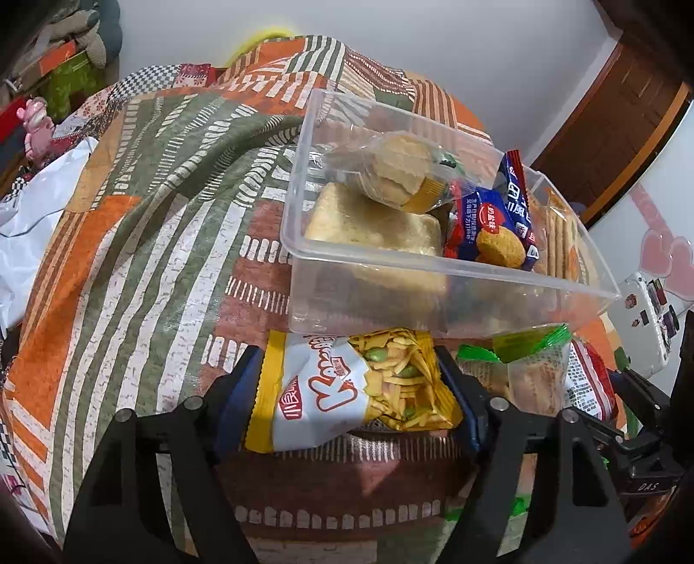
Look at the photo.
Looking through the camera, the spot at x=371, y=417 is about 8.2 cm away.
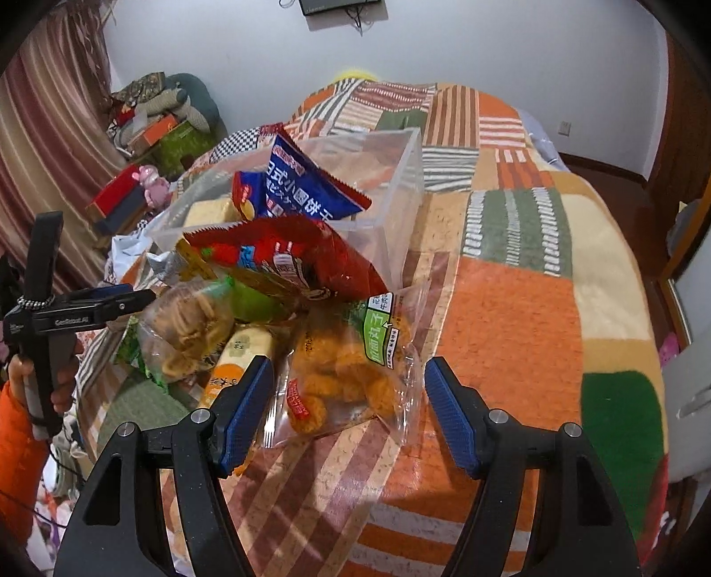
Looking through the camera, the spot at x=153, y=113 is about 109.3 cm away.
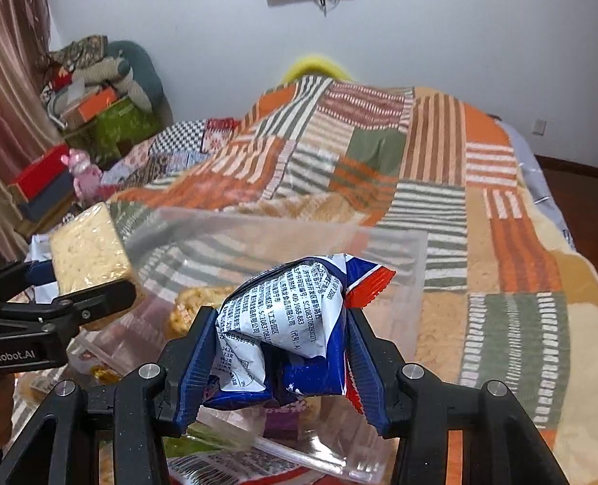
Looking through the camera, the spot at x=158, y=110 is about 151.5 cm away.
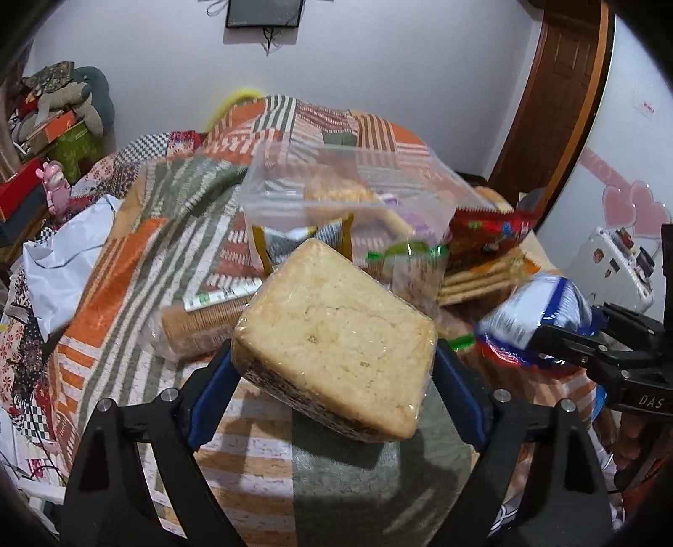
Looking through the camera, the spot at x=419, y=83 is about 135.4 cm away.
